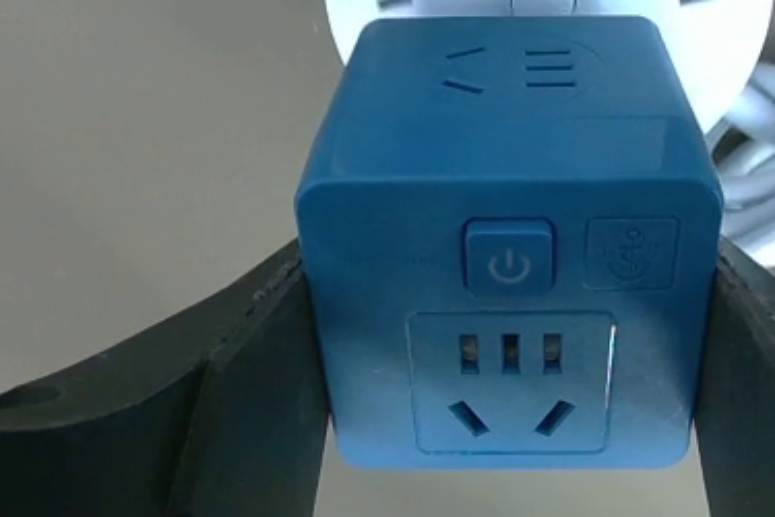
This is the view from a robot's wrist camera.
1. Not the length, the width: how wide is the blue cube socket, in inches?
2.2 in
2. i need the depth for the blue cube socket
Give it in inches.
4.2 in
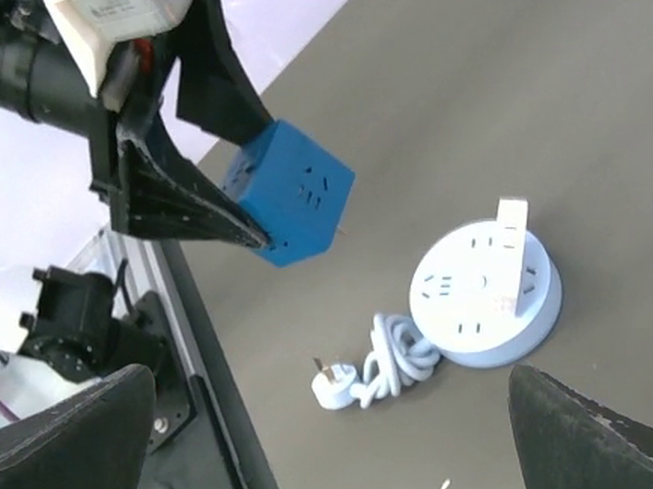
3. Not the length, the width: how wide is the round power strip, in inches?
3.8 in
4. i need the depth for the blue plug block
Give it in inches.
13.0 in
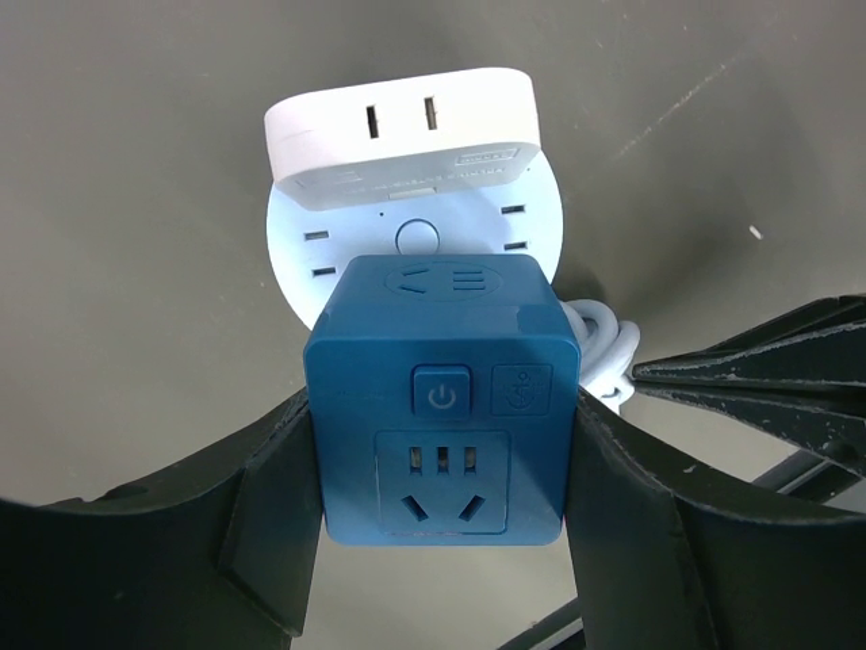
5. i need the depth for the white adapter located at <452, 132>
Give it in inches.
4.6 in
